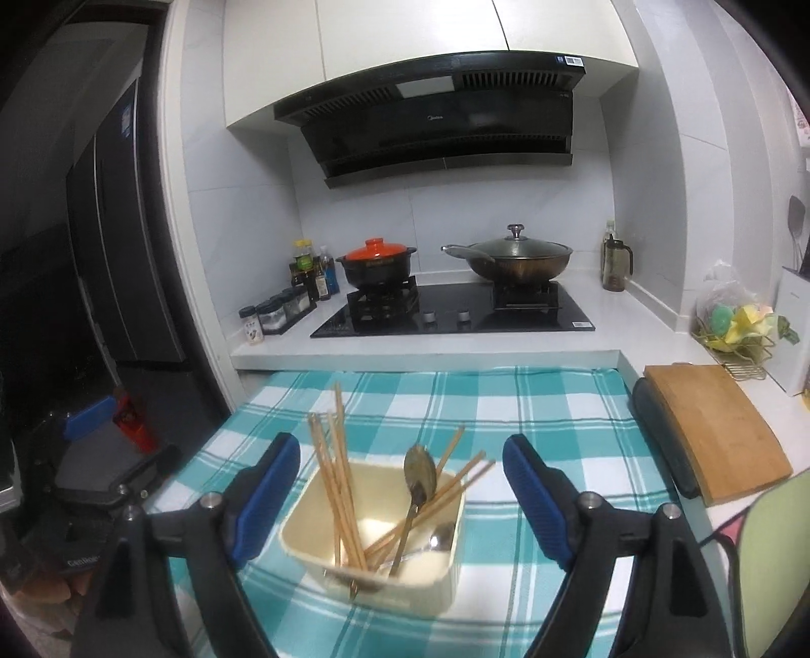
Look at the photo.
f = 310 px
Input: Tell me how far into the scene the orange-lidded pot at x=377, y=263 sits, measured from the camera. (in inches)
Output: Looks like 34.0 inches.
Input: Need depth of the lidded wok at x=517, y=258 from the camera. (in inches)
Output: Somewhere near 27.5 inches.
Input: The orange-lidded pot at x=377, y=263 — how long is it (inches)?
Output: It comes to about 8.3 inches.
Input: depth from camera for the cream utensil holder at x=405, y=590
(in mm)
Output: Somewhere near 197 millimetres.
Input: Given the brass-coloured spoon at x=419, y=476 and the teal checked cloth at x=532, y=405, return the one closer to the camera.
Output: The brass-coloured spoon is nearer the lens.
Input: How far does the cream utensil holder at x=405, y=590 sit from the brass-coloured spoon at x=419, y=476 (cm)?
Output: They're about 10.4 centimetres apart.
